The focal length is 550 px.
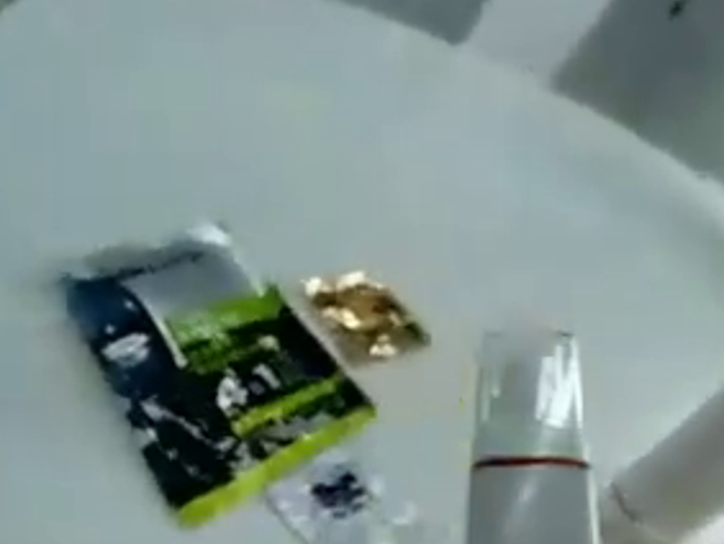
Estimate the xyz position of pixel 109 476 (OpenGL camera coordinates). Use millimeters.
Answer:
(-110, -77, -197)

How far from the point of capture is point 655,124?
8.693 ft

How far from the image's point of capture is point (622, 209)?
695 millimetres

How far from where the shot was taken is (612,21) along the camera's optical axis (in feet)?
9.427

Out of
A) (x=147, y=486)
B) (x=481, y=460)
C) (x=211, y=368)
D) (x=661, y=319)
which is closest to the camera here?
(x=481, y=460)

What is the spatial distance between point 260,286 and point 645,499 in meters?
0.237

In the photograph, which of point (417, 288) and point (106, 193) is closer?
point (106, 193)

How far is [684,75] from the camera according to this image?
249.2cm

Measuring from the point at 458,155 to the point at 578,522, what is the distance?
0.518 metres

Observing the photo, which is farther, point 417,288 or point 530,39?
point 530,39

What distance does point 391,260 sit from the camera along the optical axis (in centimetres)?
38.0

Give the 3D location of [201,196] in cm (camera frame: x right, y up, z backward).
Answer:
(-11.0, 5.1, -35.5)

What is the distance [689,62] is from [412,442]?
10.075 feet

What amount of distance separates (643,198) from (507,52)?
2.182 meters

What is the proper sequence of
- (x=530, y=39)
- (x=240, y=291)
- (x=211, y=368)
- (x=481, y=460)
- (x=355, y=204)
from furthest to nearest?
(x=530, y=39)
(x=355, y=204)
(x=240, y=291)
(x=211, y=368)
(x=481, y=460)

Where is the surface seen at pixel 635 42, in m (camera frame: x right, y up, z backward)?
(1.542, 1.445, -2.783)

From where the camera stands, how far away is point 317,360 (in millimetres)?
283

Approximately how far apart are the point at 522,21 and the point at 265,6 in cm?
221.3

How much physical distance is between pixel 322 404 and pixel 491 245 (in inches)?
9.76

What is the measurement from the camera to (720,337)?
1.712 feet

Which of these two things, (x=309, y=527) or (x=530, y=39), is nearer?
(x=309, y=527)

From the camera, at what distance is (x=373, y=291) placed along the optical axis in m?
0.348

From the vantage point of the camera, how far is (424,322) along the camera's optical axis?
344mm
